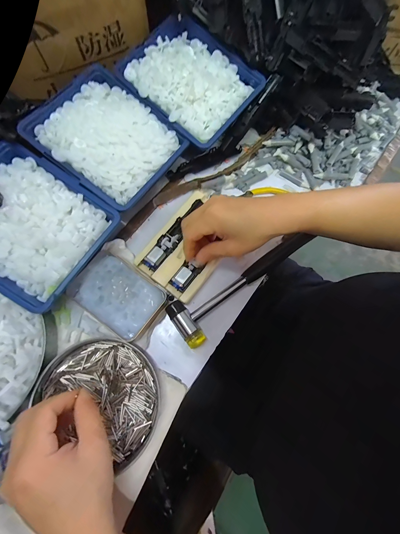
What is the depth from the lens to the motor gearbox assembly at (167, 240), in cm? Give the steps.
Edge pixels: (201, 199), (147, 269)
Real size across the view ≈ 11.6 cm
Size in the image = sqrt((201 - 147)^2 + (269 - 199)^2) = 88 px
Focal length ≈ 230 px
Distance from the camera = focal length * real size / size in the image = 230 * 11.6 / 88 = 30.3 cm
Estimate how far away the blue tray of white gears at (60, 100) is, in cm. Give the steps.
Edge pixels: (53, 96), (153, 186)
Real size across the view ≈ 17.2 cm
Size in the image = sqrt((153 - 53)^2 + (186 - 96)^2) = 135 px
Distance from the camera = focal length * real size / size in the image = 230 * 17.2 / 135 = 29.3 cm
